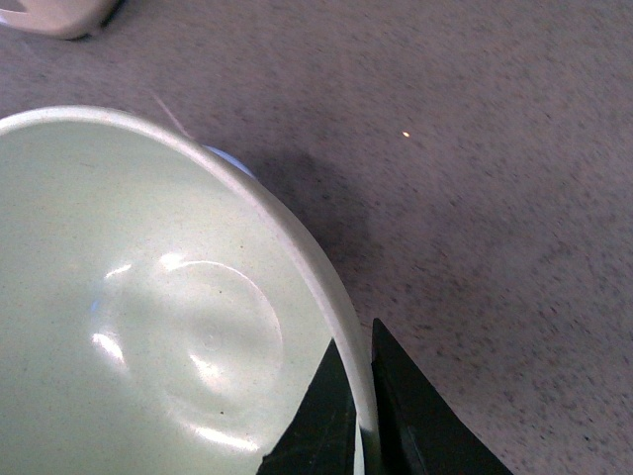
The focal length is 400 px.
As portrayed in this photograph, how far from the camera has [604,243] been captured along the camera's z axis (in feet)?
0.75

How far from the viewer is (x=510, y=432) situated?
0.21m

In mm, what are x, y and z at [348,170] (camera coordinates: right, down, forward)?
(22, -50, 274)

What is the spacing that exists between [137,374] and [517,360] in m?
0.20

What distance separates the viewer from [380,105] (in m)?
0.28

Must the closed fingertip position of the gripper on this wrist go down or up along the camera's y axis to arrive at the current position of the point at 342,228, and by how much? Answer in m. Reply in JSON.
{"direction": "up", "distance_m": 0.032}

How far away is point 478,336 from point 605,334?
0.07m

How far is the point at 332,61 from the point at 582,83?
17.2cm

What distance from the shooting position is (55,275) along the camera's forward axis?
0.14 meters

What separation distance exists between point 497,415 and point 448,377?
0.104ft

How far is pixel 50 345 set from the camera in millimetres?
138

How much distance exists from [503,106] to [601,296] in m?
0.14

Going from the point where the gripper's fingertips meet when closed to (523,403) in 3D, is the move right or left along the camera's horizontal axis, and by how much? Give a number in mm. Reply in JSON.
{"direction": "right", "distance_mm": 107}

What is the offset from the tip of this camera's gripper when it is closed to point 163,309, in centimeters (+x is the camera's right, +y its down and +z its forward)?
(-6.3, 0.2, 4.0)

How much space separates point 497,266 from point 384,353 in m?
0.18

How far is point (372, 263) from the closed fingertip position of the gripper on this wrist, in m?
0.15

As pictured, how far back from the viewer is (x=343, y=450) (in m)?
0.06

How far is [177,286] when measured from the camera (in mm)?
138

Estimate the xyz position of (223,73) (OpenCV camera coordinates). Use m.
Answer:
(-0.077, -0.137, 0.320)

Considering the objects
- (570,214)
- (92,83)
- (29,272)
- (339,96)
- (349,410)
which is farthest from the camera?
(92,83)

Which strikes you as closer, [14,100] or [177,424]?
[177,424]

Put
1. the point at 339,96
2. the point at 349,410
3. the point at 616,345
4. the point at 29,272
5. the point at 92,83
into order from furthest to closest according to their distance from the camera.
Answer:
the point at 92,83 → the point at 339,96 → the point at 616,345 → the point at 29,272 → the point at 349,410

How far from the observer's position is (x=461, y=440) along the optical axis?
2.46 inches

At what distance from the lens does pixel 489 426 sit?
0.713 feet

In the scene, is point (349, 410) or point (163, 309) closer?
point (349, 410)

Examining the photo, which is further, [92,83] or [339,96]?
[92,83]

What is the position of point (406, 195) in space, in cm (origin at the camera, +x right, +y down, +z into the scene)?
(6.0, -3.1, 26.1)
